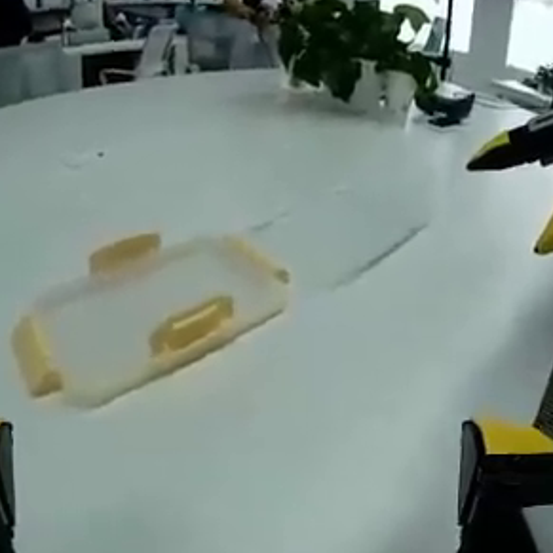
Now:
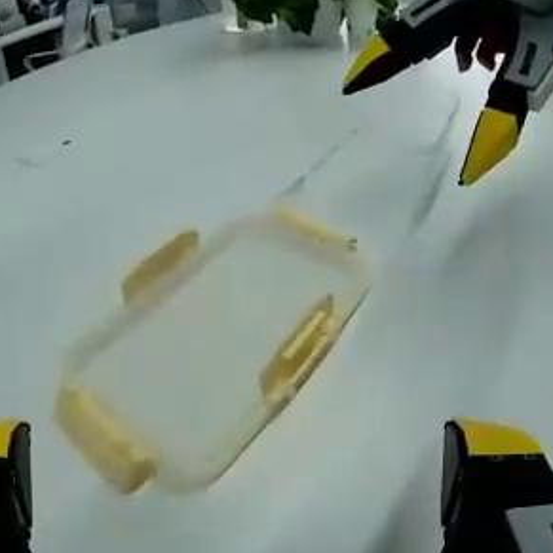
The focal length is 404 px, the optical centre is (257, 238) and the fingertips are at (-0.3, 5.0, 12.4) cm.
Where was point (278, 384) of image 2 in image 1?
[166, 350]
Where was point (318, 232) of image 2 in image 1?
[257, 260]
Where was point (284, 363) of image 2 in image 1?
[172, 333]
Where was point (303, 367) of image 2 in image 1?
[194, 345]
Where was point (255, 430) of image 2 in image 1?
[142, 380]
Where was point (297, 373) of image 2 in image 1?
[187, 347]
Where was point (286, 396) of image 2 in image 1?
[175, 364]
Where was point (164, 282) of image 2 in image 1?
[127, 268]
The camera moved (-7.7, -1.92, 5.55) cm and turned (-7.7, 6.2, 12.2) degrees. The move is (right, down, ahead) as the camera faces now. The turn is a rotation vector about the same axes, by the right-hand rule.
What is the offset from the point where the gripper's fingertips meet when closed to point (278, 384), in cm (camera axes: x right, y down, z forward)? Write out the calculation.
Match in image 1: (166, 350)
Lens distortion: small
With the camera's turn undone = (166, 350) rotated by (7.7, -6.2, -12.2) degrees = (143, 317)
Disparity in x = 143 - 278 = -135 px
Pixels from centre = 143 - 257 = -114 px
Depth = (focal length * move right - pixels from centre * move ahead) / disparity = (404 * (-7.7) - (-114) * 5.55) / (-135) = (-3110.8 - (-632.7)) / (-135) = -2478.1 / (-135) = 18.4 cm
Right of the camera ~ 1.0 cm
Down from the camera ~ 7.0 cm
Offset = (right, down, depth) - fingertips = (1.0, 7.0, 18.4) - (-0.3, 5.0, 12.4) = (1.3, 2.0, 6.0) cm
Between the fingers? no
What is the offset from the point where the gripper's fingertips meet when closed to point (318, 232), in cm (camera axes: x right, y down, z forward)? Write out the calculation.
Match in image 1: (257, 260)
Lens distortion: small
With the camera's turn undone = (257, 260) rotated by (7.7, -6.2, -12.2) degrees = (212, 210)
Disparity in x = 212 - 318 = -106 px
Pixels from centre = 212 - 257 = -45 px
Depth = (focal length * move right - pixels from centre * move ahead) / disparity = (404 * (-7.7) - (-45) * 5.55) / (-106) = (-3110.8 - (-249.75)) / (-106) = -2861.05 / (-106) = 27.0 cm
Right of the camera = (x - centre x) * depth / focal length = (318 - 257) * 27.0 / 404 = 4.1 cm
Down from the camera = (y - centre y) * depth / focal length = (232 - 238) * 27.0 / 404 = -0.4 cm
Offset = (right, down, depth) - fingertips = (4.1, -0.4, 27.0) - (-0.3, 5.0, 12.4) = (4.4, -5.4, 14.6) cm
Between the fingers? no
